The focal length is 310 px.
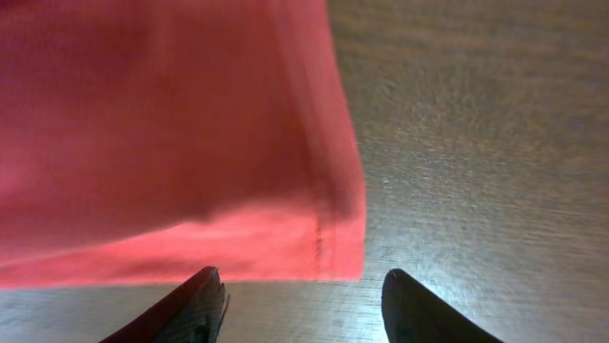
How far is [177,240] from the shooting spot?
0.411 feet

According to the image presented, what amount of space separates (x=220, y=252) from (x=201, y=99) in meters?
0.062

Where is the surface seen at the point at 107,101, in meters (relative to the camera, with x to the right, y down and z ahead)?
(-0.074, -0.026, 0.116)

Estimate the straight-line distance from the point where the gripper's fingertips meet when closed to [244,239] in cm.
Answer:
4.0

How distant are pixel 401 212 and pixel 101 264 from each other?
129 mm

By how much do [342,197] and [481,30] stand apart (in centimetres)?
9.0

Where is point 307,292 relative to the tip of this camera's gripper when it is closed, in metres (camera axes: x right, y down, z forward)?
(0.003, 0.021, 0.047)

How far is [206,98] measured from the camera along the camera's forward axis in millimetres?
117

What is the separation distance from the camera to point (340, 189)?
12.7 cm

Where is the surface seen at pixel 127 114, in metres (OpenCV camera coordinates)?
(-0.066, -0.021, 0.117)

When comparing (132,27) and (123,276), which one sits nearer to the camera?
(132,27)

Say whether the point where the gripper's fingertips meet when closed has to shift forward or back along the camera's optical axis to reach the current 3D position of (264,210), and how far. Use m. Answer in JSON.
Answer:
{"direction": "forward", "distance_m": 0.027}

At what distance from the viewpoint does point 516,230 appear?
14.2 cm

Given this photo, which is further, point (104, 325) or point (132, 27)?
point (104, 325)

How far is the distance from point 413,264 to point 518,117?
0.079 meters

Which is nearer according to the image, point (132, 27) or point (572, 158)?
point (132, 27)

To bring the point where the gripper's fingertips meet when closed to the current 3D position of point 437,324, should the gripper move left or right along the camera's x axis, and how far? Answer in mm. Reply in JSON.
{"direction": "right", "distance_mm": 27}

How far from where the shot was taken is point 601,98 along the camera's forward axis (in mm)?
133

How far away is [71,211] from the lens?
122mm

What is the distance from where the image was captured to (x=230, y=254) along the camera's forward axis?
12.9cm

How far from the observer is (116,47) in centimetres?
11.2

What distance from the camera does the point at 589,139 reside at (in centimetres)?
13.6

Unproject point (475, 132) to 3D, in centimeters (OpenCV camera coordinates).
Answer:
(7.5, -1.6, 13.3)

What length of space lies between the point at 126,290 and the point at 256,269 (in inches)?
2.35

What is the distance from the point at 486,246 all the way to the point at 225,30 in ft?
0.480
